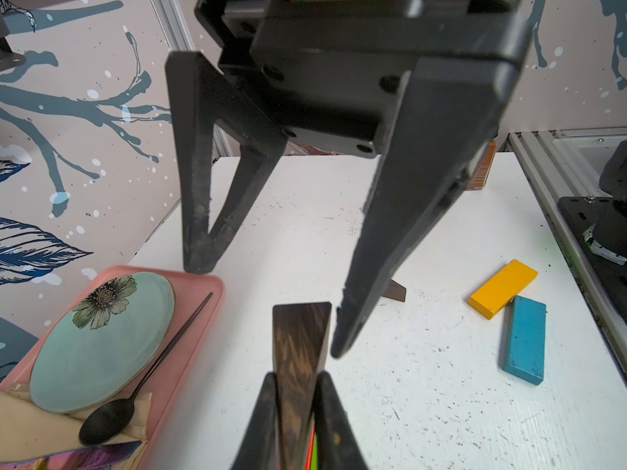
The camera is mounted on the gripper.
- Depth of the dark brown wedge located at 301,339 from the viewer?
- 3.8 in.
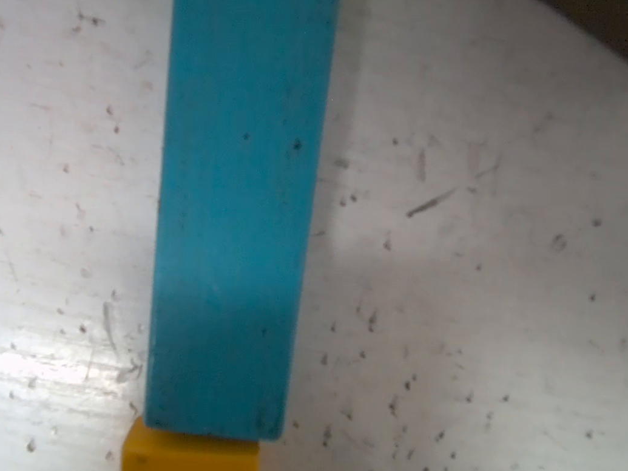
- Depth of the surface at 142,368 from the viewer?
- 3.6 in.
